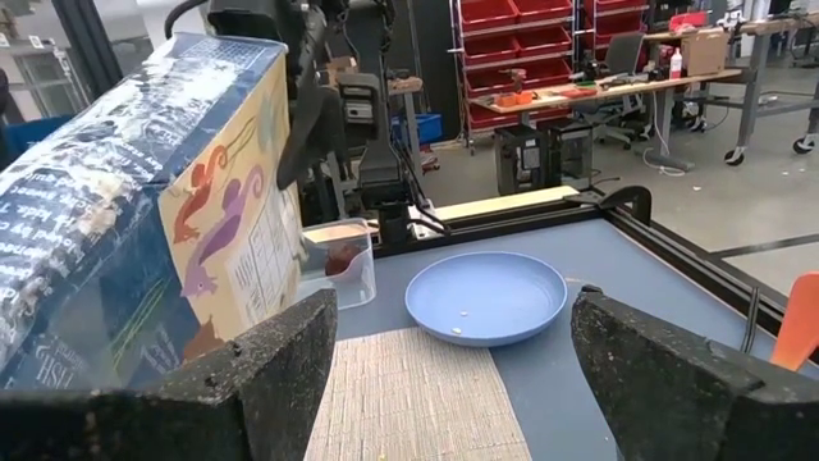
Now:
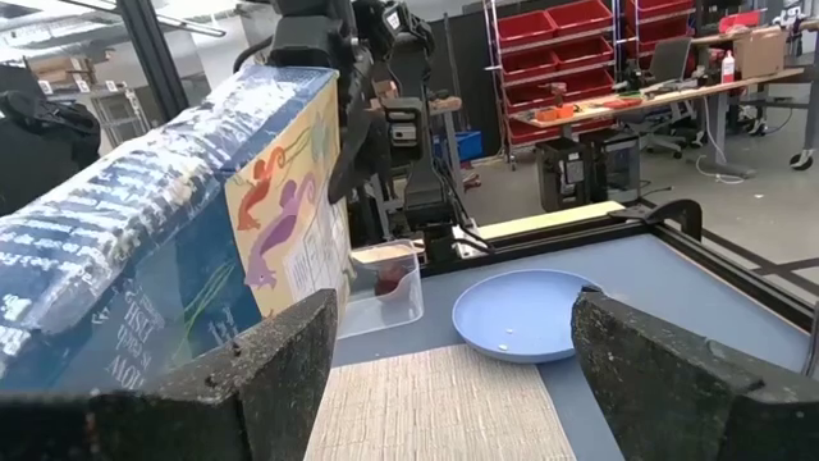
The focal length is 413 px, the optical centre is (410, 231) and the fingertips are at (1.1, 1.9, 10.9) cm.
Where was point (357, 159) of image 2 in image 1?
[309, 138]
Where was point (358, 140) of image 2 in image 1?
[311, 119]
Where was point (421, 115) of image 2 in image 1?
[378, 92]
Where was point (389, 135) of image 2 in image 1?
[343, 112]
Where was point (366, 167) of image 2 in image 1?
[318, 145]
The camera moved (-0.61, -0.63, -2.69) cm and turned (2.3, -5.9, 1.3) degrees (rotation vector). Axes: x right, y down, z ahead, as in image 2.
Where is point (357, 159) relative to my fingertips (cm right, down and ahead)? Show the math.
Same point in image 1: (309, 138)
Lens distortion: small
With the camera's turn undone = (309, 138) rotated by (-2.3, 5.9, -1.3) degrees = (352, 159)
Disparity in x = 352 - 357 = -5 px, too small to triangulate
Depth by eye ~ 32.2 cm
Right of the camera = (x - centre x) * depth / focal length = (357 - 410) * 32.2 / 413 = -4.1 cm
Down from the camera = (y - centre y) * depth / focal length = (159 - 231) * 32.2 / 413 = -5.6 cm
From the fingertips = (right, down, depth) - fingertips = (-4.1, -5.6, 32.2) - (1.1, 1.9, 10.9) = (-5.2, -7.5, 21.3) cm
Between the fingers? no
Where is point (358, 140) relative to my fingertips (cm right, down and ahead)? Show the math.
Same point in image 1: (311, 119)
Lens distortion: small
With the camera's turn undone = (311, 119) rotated by (-2.3, 5.9, -1.3) degrees = (354, 140)
Disparity in x = 354 - 358 = -4 px, too small to triangulate
Depth by eye ~ 31.8 cm
Right of the camera = (x - centre x) * depth / focal length = (358 - 410) * 31.8 / 413 = -4.0 cm
Down from the camera = (y - centre y) * depth / focal length = (140 - 231) * 31.8 / 413 = -7.0 cm
From the fingertips = (right, down, depth) - fingertips = (-4.0, -7.0, 31.8) - (1.1, 1.9, 10.9) = (-5.1, -8.9, 20.9) cm
Between the fingers? no
